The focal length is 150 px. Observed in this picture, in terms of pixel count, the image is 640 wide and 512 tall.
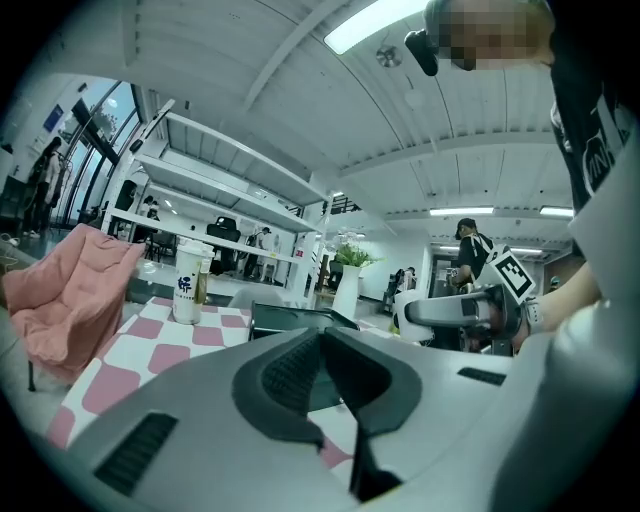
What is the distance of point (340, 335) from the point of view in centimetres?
9.6

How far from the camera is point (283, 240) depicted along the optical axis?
175.58 inches

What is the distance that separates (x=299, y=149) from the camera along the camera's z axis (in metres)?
2.12

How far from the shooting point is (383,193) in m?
3.08

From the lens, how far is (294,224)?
5.648 ft

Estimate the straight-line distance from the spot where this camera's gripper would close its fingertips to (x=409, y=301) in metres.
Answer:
0.12

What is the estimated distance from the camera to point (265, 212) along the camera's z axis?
1.47 metres

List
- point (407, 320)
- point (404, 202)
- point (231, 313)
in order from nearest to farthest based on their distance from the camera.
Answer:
point (407, 320)
point (231, 313)
point (404, 202)

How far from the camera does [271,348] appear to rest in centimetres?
6.9

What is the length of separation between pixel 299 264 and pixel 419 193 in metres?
2.78

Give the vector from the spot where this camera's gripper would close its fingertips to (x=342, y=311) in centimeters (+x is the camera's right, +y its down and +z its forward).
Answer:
(7.8, 16.6, 45.9)

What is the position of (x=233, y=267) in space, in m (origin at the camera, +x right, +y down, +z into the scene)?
(-1.344, 0.184, 2.146)

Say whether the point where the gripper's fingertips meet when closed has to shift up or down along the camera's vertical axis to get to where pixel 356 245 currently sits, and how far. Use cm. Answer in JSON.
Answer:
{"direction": "up", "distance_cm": 9.1}

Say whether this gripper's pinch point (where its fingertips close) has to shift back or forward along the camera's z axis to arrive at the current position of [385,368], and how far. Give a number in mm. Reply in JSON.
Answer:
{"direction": "back", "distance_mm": 58}

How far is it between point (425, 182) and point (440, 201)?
65.9cm

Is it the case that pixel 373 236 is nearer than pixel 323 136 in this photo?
No

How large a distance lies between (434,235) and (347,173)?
396.6cm

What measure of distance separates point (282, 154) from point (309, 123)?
73.9 cm

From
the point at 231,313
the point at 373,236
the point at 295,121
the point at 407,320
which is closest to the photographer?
the point at 407,320

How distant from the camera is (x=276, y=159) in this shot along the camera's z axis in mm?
2438

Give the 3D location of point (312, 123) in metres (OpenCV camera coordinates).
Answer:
(-0.113, -1.859, 1.723)

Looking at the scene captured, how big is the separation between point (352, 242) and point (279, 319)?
0.38m

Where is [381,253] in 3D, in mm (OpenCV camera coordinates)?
(2007, -70, 4778)

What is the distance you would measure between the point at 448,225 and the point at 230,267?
5.21m

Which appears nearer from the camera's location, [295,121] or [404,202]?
[295,121]

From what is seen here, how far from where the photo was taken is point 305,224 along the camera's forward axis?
1640mm

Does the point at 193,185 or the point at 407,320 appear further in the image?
the point at 193,185
